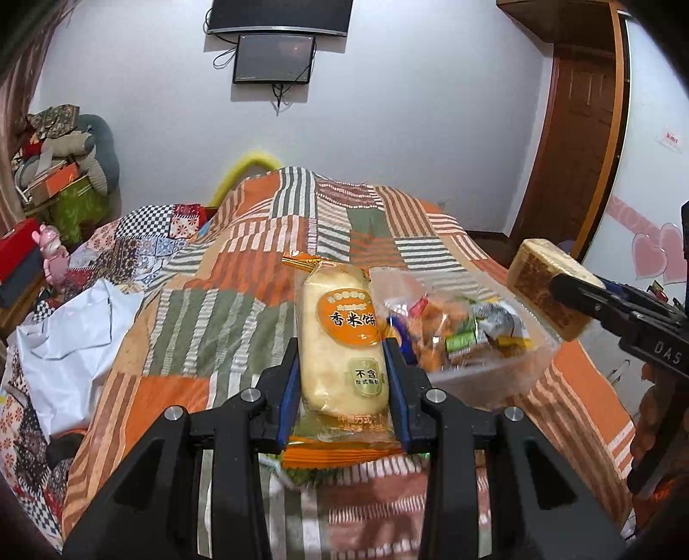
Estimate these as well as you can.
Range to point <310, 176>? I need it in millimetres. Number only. 682
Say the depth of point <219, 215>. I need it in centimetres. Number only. 67.9
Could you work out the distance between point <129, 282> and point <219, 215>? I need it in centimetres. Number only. 33.0
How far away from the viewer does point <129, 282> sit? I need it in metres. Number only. 0.556
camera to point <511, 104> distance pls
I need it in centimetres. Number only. 141.0
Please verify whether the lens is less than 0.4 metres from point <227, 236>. no
